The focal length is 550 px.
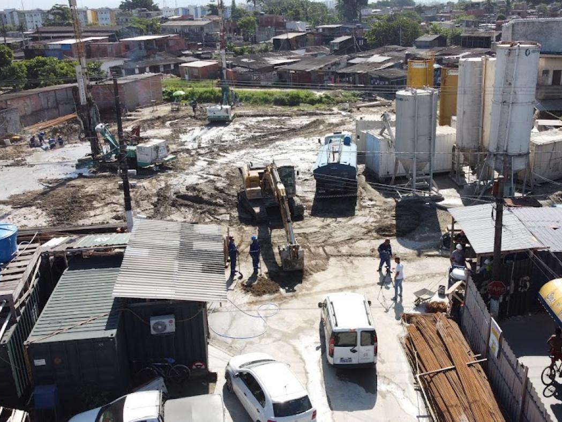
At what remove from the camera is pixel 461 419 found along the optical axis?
11222mm

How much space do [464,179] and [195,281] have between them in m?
20.0

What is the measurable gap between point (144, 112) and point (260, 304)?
131 ft

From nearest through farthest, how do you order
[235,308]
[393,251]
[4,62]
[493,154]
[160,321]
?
[160,321] → [235,308] → [393,251] → [493,154] → [4,62]

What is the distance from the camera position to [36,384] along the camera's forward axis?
40.7 ft

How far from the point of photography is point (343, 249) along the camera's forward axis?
2221 cm

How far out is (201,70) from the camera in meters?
69.8

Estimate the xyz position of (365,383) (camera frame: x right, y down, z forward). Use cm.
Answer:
(211, 432, 1362)

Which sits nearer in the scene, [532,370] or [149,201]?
[532,370]

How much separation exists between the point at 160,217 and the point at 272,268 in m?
8.41

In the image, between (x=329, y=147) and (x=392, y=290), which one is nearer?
(x=392, y=290)

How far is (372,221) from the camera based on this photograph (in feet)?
81.9

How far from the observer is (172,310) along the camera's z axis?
43.7 feet

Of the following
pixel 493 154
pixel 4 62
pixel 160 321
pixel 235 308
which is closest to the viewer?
pixel 160 321

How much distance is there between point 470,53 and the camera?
2495 inches

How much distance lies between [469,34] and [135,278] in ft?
251

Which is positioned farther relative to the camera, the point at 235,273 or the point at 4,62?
the point at 4,62

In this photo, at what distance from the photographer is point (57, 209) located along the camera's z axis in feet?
91.8

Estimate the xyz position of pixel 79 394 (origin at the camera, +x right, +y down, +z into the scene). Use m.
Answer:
(-4.57, 4.15, 12.59)

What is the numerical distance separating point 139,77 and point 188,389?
161ft

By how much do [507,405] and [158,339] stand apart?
825 cm

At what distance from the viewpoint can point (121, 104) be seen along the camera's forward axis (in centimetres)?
5348

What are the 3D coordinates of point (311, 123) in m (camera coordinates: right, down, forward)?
(2.58, -7.39, 45.93)
